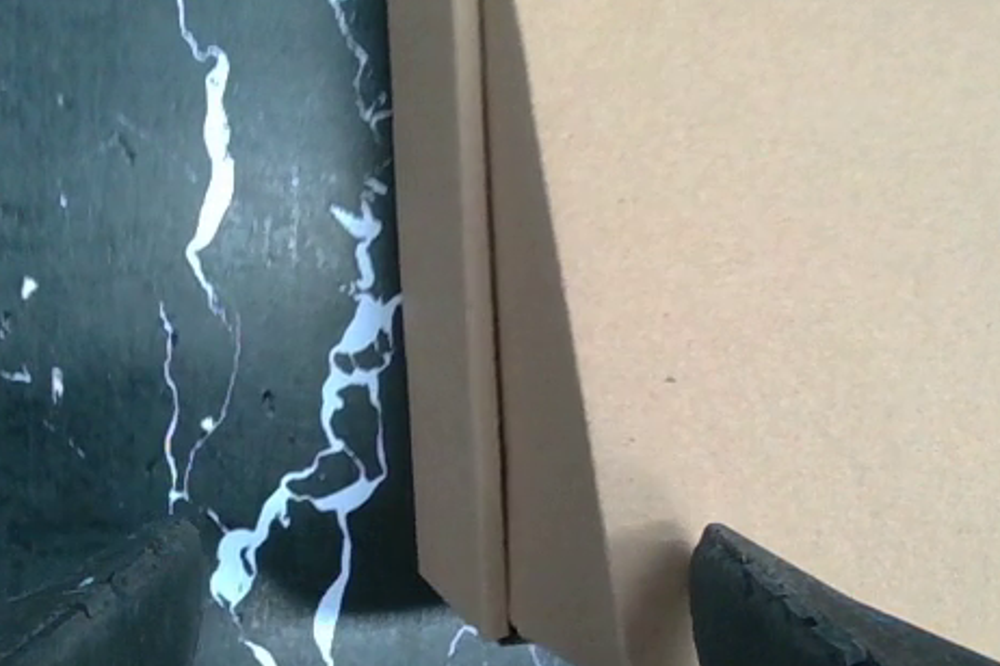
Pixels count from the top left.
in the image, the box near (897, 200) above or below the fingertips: above
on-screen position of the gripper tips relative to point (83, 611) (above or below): above
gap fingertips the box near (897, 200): 11.1 cm
